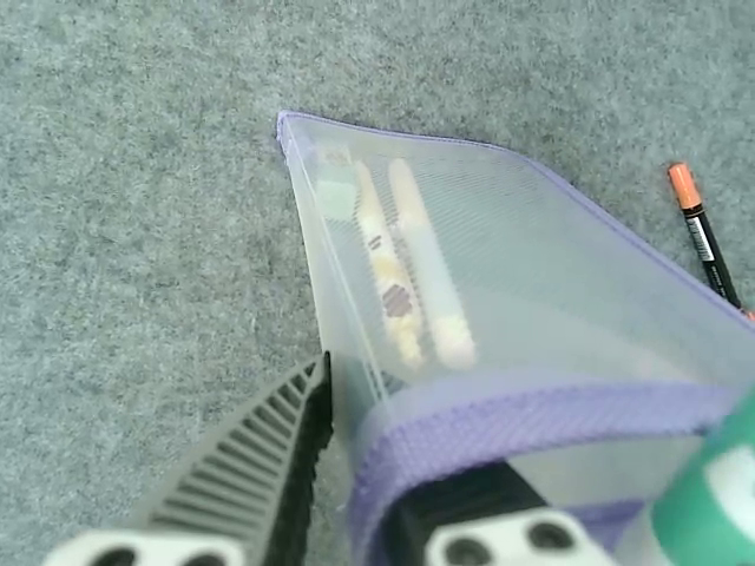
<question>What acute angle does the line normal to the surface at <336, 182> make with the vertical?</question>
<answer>Approx. 47°</answer>
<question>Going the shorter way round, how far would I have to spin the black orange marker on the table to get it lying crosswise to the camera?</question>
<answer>Approx. 63°</answer>
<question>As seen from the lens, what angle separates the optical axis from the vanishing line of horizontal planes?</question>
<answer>Approx. 76°</answer>
